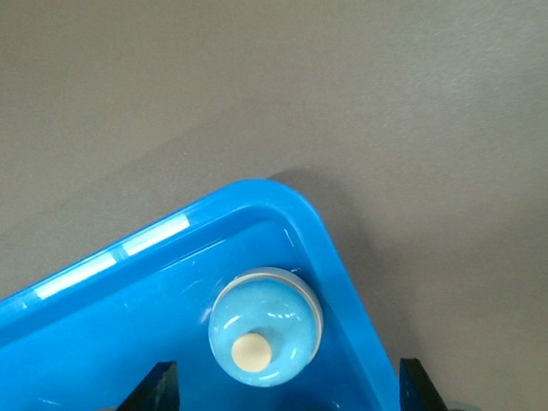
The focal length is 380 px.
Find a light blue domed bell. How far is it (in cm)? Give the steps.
Location: (265, 326)
Edge pixels: (223, 369), (307, 285)
Size in the image = √((307 − 223)² + (369 − 285)²) = 119 px
Real size ≈ 6.2 cm
Distance = focal length × real size ÷ size in the image = 380 × 6.2 ÷ 119 = 19.8 cm
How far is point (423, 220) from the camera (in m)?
0.21
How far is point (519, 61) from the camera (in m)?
0.20
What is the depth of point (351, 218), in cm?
21.6
